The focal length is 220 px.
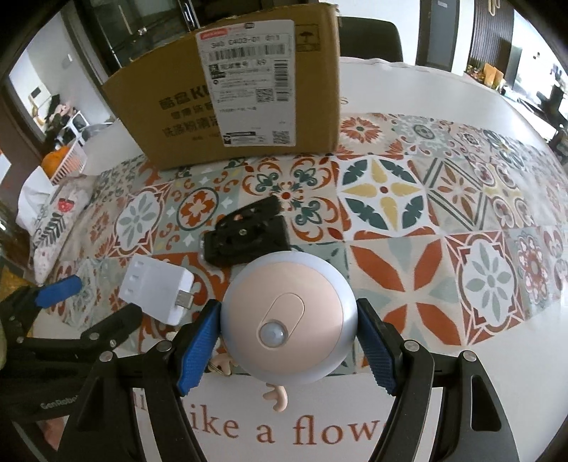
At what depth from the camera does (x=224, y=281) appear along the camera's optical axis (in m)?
0.169

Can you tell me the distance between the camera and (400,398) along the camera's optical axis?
1.91 inches

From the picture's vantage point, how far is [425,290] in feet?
0.461

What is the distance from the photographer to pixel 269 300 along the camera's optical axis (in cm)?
9.6

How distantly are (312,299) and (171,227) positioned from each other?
0.573ft

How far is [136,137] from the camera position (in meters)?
0.189

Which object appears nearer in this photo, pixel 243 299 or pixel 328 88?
pixel 243 299

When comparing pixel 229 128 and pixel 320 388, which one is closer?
pixel 320 388

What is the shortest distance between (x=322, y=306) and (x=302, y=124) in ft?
0.531

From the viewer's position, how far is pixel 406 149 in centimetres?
20.6

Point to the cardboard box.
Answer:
(227,89)

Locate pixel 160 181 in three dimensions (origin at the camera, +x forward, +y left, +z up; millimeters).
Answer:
(241, 163, 82)

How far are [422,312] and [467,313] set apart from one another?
45mm

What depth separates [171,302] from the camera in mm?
149

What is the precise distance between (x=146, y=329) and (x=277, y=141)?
0.219 m

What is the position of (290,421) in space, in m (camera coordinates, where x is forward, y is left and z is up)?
(0.115, -0.002, -0.122)

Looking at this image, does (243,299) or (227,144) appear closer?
(243,299)

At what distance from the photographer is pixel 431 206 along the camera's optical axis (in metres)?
0.170
